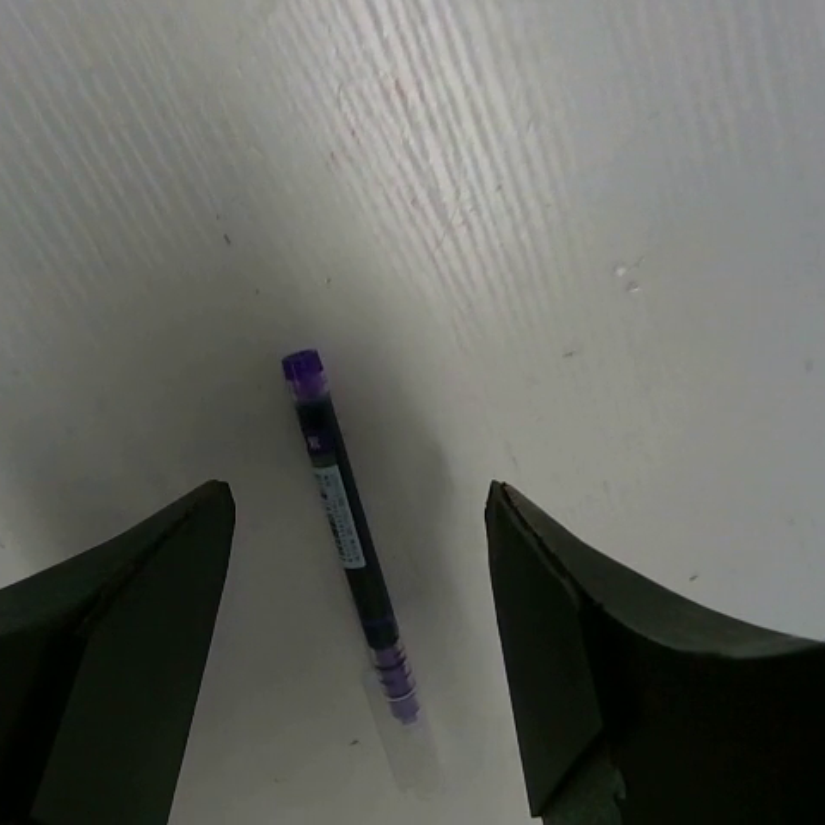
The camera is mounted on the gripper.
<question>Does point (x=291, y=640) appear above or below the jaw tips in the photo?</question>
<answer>Below</answer>
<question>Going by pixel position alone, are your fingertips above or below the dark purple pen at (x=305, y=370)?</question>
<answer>Below</answer>
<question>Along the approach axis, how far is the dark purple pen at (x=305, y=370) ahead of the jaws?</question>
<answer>33 mm</answer>
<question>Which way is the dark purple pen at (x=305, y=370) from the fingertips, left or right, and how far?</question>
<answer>Left by 14 mm</answer>
